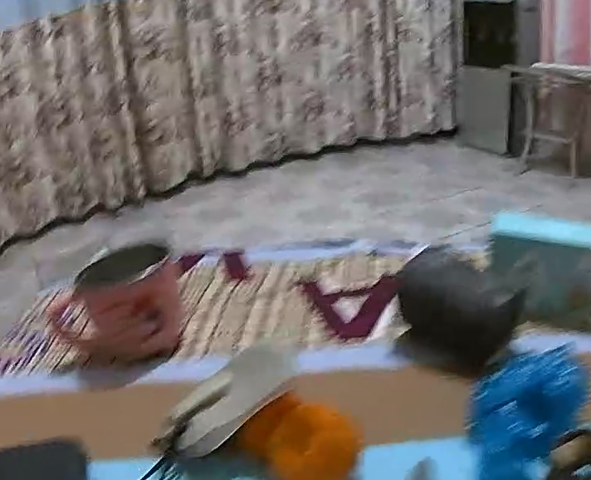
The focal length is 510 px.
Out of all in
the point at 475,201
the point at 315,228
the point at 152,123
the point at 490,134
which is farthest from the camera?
the point at 490,134

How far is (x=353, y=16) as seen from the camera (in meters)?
2.593

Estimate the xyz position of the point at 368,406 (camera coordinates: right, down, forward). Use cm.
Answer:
(4.4, 10.1, 30.0)

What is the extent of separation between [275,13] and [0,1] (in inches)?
50.99

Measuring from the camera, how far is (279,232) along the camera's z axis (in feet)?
6.046

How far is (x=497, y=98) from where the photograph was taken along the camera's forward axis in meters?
2.674

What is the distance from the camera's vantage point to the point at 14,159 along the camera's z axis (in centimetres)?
196.4

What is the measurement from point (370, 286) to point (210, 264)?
6.24 inches

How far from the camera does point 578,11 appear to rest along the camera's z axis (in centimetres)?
233.7

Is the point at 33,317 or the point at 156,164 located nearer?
the point at 33,317

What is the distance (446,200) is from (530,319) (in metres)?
1.748

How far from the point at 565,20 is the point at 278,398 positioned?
297.7 cm

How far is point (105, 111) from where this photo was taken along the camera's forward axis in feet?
6.928

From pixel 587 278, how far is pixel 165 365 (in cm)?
32.5

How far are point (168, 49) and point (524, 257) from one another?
213.6 cm

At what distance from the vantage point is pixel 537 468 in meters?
0.218

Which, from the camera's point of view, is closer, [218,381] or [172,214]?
[218,381]

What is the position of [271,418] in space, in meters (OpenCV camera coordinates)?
(-0.013, 0.090, 0.250)

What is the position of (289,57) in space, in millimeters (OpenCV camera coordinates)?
(-40, -938, 2516)

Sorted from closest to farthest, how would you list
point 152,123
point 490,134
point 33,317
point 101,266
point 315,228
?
point 101,266
point 33,317
point 315,228
point 152,123
point 490,134

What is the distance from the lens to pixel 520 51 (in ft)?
8.272

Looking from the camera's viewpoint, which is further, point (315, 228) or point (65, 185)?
point (65, 185)

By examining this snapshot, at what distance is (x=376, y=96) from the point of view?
2816 mm
